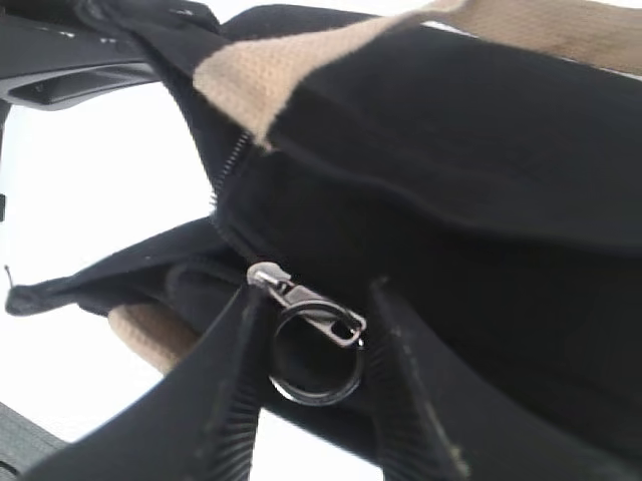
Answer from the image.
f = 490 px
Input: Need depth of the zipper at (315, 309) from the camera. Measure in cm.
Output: ~11.3 centimetres
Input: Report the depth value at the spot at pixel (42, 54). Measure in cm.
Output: ~15.1 centimetres
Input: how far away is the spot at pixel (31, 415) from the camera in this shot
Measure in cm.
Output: ~44.8 centimetres
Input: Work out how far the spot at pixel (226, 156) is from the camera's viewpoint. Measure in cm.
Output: ~12.9 centimetres
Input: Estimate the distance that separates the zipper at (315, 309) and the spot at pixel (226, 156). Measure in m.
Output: ~0.047 metres
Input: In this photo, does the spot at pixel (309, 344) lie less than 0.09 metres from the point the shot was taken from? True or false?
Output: False
